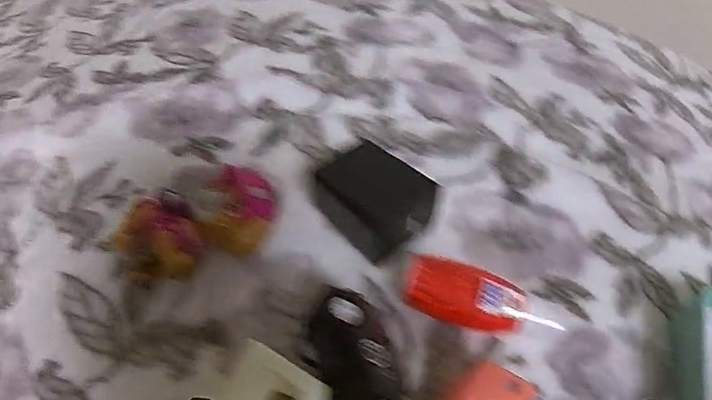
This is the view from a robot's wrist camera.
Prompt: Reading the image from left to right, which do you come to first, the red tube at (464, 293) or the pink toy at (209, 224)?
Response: The pink toy.

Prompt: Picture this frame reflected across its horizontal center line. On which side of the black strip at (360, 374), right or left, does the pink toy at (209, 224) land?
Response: Left.

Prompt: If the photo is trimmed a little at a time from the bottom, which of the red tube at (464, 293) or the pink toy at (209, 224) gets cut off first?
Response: The red tube.

